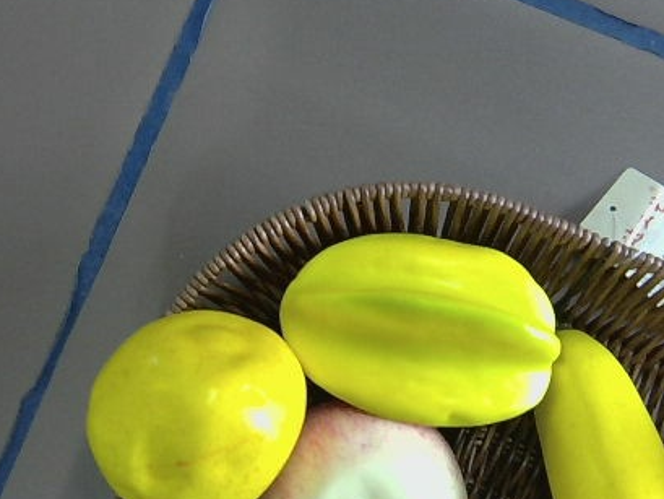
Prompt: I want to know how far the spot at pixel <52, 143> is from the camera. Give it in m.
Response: 0.337 metres

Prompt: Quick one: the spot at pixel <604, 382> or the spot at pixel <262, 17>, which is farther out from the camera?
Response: The spot at pixel <262, 17>

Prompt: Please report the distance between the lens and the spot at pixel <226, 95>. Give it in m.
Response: 0.337 metres

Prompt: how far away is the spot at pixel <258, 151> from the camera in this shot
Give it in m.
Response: 0.338 metres

